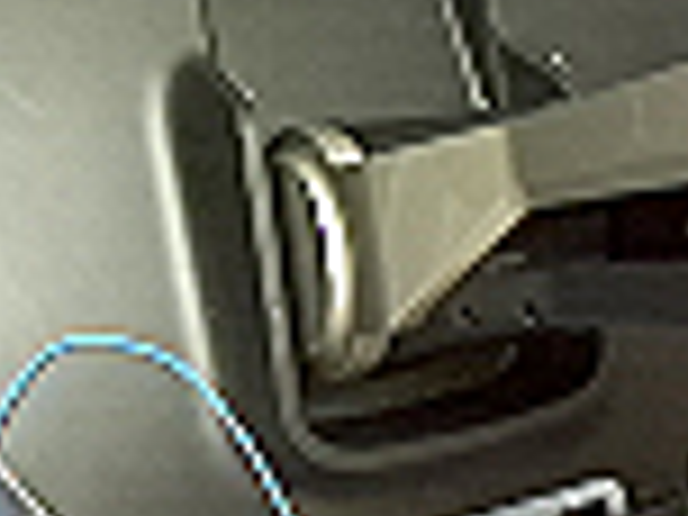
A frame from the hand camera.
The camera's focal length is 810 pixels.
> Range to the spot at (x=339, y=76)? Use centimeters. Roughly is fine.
Somewhere near 50 centimeters.
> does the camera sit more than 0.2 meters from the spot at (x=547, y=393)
Yes.
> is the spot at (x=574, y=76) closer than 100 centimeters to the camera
Yes.
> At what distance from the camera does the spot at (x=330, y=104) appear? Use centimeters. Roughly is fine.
Maybe 50 centimeters.
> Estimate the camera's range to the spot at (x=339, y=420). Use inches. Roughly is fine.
I'd estimate 18 inches.
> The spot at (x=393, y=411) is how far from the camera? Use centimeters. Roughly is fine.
Approximately 47 centimeters.
